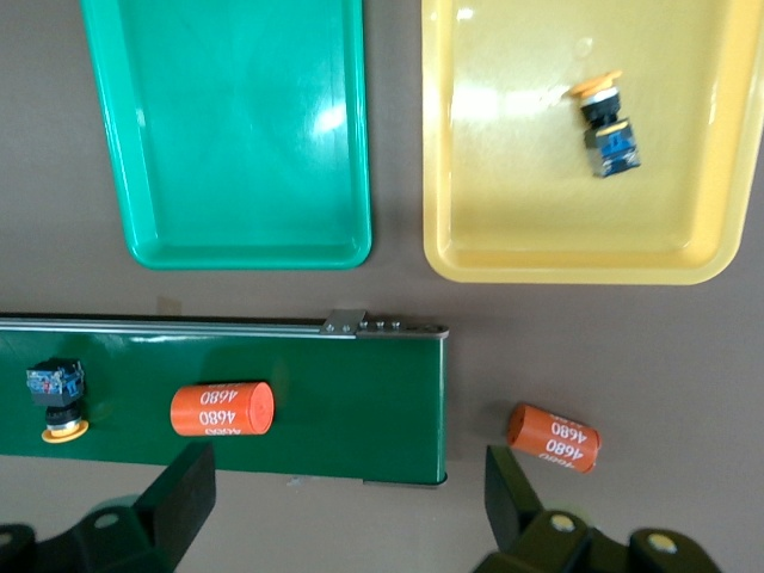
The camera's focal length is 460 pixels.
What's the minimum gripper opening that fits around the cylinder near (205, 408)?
Around 4.7 centimeters across.
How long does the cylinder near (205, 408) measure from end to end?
That's around 9.6 centimeters.
